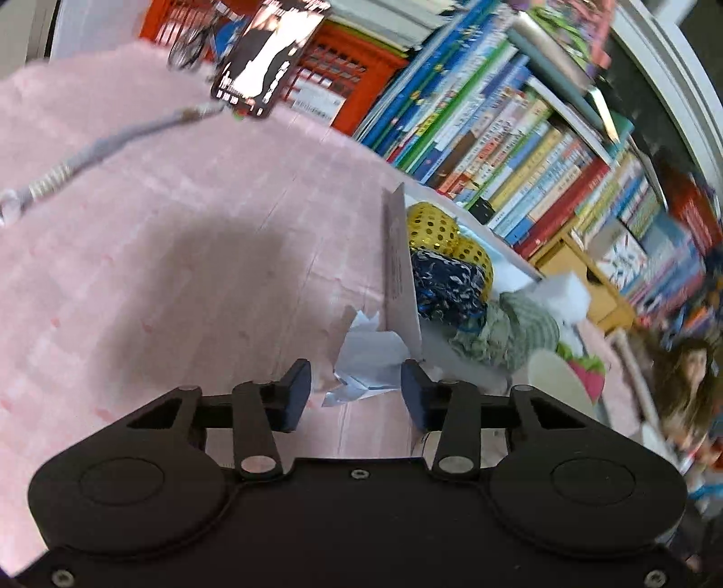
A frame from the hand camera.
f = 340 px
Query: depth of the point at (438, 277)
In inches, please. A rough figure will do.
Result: 9 in.
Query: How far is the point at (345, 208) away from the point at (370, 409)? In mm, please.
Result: 182 mm.
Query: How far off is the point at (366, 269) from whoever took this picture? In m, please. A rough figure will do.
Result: 0.26 m.
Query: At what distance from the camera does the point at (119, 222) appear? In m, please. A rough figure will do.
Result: 0.16 m.
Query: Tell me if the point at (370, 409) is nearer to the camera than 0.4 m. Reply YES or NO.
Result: YES.
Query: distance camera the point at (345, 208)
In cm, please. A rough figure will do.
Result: 30 cm.
